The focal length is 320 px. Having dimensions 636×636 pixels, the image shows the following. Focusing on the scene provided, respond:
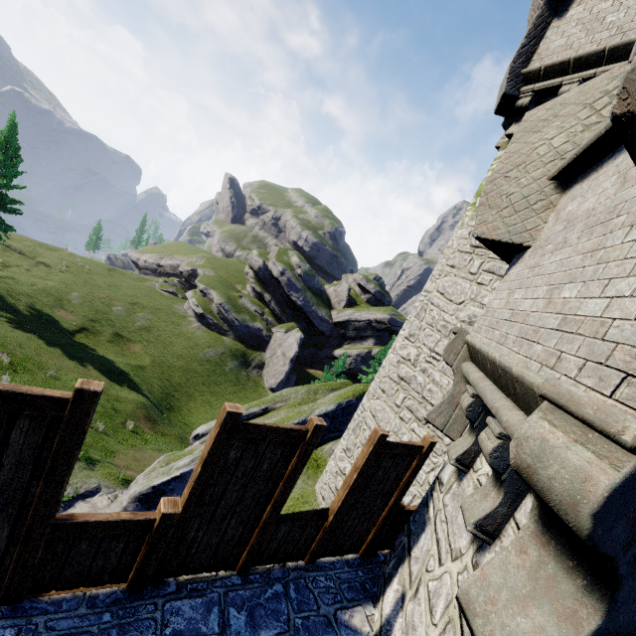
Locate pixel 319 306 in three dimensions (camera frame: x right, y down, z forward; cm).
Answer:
(24, -184, 5106)

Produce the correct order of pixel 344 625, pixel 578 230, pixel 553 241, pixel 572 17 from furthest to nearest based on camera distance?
pixel 572 17, pixel 344 625, pixel 553 241, pixel 578 230

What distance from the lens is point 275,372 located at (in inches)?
1735

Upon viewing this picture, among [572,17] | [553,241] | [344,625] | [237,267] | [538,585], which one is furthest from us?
[237,267]

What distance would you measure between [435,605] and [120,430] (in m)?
25.0

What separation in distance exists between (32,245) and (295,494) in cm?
5809

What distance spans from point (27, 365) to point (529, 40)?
32342mm

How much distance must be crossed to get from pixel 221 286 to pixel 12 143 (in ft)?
90.1

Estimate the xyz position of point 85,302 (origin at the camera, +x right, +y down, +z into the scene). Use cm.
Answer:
(-2786, -185, 3819)

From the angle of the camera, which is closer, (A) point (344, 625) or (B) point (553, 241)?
(B) point (553, 241)

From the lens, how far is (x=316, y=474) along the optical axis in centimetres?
1023

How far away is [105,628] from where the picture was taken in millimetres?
2688

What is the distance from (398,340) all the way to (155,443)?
22138mm

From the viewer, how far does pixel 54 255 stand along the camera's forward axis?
46.5 m

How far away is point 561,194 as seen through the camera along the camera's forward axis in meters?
3.60

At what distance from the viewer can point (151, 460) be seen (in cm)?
1934

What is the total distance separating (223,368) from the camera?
42.0 m

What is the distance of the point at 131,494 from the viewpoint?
10.2 m

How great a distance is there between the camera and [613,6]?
612cm

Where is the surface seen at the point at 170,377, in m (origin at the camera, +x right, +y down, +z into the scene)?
(-16.65, 6.67, 35.88)

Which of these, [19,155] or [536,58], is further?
[19,155]

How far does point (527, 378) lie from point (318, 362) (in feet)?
167

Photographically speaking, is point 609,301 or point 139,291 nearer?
point 609,301
